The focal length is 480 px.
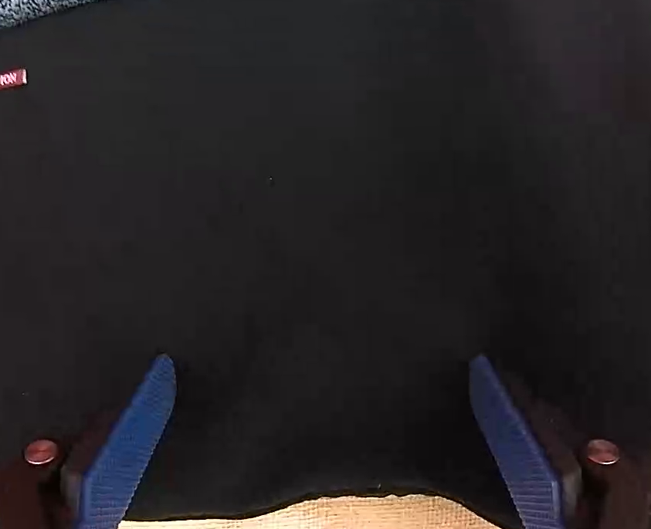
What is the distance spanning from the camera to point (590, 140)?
0.127 meters

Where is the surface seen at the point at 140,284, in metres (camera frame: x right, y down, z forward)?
(-0.051, 0.006, 0.126)

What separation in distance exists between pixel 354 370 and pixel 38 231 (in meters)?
0.103

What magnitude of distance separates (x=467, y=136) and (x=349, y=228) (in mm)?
44

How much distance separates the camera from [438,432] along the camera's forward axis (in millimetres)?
117

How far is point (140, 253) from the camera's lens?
5.03 inches

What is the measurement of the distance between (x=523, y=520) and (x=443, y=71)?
12.2 cm

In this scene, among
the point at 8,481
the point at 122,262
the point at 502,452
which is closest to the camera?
the point at 8,481

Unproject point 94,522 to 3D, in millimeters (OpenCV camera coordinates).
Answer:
(-40, 46, 68)

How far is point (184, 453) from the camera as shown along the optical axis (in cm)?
11.8

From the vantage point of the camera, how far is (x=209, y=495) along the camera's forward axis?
117 millimetres

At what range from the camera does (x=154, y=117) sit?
13.4cm

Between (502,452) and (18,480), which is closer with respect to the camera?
(18,480)

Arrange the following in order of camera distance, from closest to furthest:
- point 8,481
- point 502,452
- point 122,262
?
point 8,481
point 502,452
point 122,262

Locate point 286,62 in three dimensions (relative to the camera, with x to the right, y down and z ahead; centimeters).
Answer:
(-1.2, -6.1, 13.7)

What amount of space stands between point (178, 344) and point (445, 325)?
0.232 feet

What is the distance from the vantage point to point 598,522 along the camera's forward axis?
58 millimetres

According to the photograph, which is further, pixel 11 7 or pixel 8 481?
pixel 11 7

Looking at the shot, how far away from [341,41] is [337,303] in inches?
3.16

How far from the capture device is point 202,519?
0.396ft

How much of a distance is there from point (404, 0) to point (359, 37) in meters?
0.022

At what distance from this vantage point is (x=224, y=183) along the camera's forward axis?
0.131 meters

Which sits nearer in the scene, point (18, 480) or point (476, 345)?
point (18, 480)
